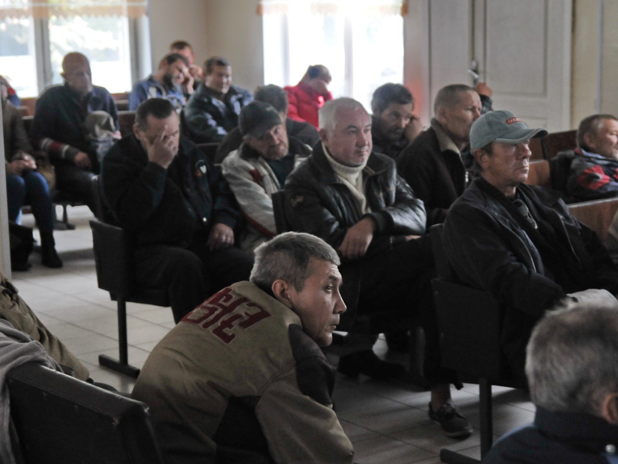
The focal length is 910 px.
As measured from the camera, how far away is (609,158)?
4294 millimetres

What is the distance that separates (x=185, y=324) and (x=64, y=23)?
915cm

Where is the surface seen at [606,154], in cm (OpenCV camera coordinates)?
(142, -37, 432)

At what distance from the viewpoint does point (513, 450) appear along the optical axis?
3.81 ft

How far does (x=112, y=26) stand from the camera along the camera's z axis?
1047 centimetres

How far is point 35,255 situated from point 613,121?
3822 mm

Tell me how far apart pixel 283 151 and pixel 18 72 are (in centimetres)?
712

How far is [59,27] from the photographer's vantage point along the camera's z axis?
10.2 meters

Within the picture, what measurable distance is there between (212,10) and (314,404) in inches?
370

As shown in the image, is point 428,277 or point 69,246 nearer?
point 428,277

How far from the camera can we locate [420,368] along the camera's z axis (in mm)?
3469

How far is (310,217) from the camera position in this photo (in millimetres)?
3254

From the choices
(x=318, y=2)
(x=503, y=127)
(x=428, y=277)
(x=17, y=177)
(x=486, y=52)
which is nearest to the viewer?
(x=503, y=127)

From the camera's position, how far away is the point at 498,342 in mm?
2504

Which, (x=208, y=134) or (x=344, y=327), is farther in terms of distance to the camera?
(x=208, y=134)

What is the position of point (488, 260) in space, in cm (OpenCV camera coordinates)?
(50, 8, 253)

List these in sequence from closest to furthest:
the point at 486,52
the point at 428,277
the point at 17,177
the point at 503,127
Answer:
the point at 503,127 → the point at 428,277 → the point at 17,177 → the point at 486,52

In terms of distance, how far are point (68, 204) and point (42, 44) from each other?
4645 mm

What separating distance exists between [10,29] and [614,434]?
9933 millimetres

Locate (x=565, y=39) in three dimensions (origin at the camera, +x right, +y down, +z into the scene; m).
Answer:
(1.83, -1.37, 6.45)

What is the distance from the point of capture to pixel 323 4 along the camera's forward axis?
359 inches

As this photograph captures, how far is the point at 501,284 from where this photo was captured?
2.50 meters

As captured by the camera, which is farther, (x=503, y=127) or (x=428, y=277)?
(x=428, y=277)
